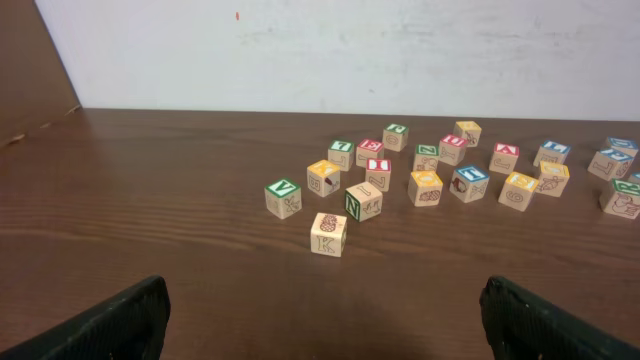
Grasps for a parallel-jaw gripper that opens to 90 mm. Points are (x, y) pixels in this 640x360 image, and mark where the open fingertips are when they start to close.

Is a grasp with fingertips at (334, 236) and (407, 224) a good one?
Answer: No

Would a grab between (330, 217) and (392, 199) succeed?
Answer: Yes

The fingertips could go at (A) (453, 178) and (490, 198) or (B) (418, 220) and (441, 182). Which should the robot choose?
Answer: A

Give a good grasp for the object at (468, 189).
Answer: [[445, 175], [492, 206]]

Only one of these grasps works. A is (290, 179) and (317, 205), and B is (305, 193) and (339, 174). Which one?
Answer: B

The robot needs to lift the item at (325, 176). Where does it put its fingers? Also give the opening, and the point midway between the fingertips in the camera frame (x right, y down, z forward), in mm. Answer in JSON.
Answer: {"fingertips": [[298, 193], [346, 174]], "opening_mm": 72, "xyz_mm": [1, 4, 410]}

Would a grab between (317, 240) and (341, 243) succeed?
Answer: No

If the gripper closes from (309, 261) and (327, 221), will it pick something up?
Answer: Yes

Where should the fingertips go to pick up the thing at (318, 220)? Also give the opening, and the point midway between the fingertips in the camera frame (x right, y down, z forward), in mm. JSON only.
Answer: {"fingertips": [[304, 237], [355, 246]], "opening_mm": 53, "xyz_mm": [7, 62, 327]}

